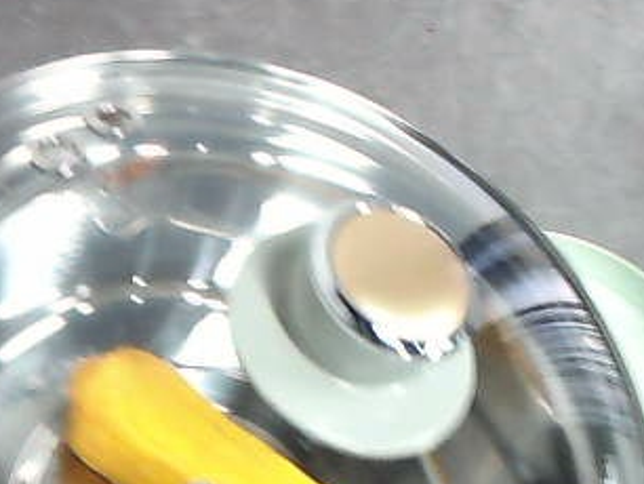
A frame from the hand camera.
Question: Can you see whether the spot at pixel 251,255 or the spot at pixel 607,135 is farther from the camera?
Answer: The spot at pixel 607,135.

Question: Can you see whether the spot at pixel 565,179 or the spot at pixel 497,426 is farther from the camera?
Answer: The spot at pixel 565,179.

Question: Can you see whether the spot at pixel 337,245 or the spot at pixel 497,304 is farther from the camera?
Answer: The spot at pixel 497,304.

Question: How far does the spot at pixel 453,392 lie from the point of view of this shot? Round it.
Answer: Roughly 0.24 metres.

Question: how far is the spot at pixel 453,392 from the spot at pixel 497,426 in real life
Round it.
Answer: Roughly 0.10 metres.

